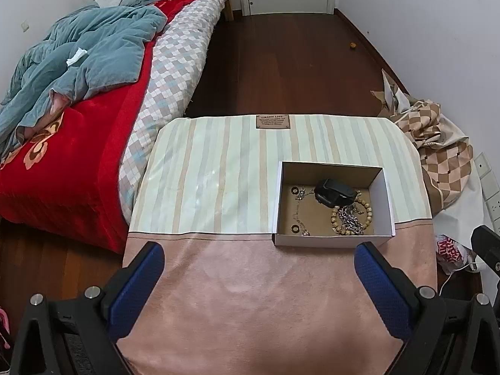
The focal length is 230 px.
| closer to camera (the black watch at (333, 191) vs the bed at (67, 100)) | The black watch |
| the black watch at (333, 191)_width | 7 centimeters |
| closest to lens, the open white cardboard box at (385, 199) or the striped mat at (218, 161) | The open white cardboard box |
